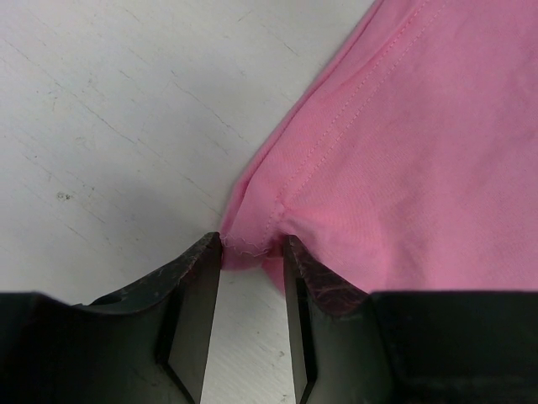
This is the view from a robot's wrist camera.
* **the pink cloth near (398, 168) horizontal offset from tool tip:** right: 67 millimeters
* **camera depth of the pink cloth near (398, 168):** 149 millimeters
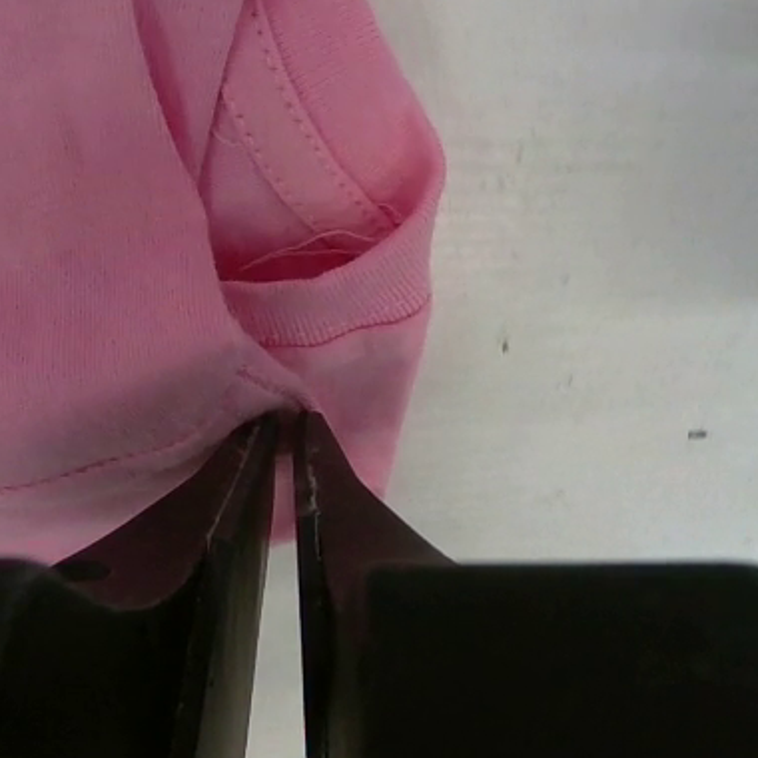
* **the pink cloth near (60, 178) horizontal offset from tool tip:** left: 34 millimeters
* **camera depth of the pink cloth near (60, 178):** 124 millimeters
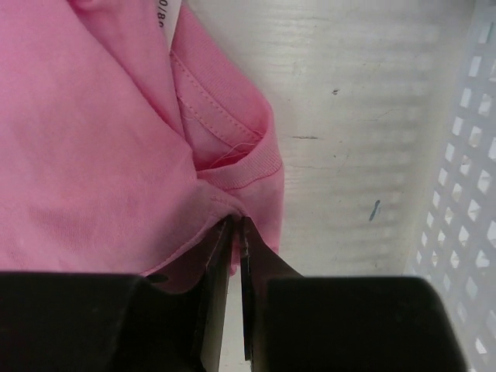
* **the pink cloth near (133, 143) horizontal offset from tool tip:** left: 42 millimeters
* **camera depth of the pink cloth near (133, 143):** 127 millimeters
